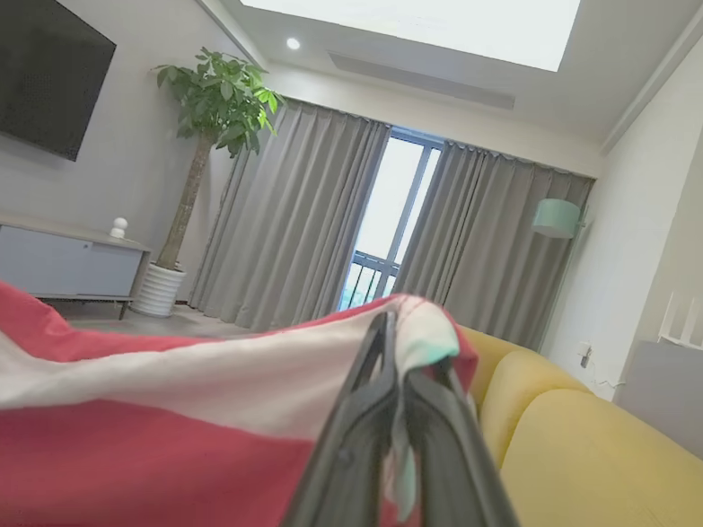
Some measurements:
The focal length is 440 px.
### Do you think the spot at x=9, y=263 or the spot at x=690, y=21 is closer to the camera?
The spot at x=690, y=21.

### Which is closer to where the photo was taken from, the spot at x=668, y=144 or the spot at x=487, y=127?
The spot at x=668, y=144.

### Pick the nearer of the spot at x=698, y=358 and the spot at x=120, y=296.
The spot at x=698, y=358.

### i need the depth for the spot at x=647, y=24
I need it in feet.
Around 6.8 feet.

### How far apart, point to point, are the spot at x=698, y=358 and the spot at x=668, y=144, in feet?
Around 3.9 feet.

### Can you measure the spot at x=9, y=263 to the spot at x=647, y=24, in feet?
Around 10.8 feet.

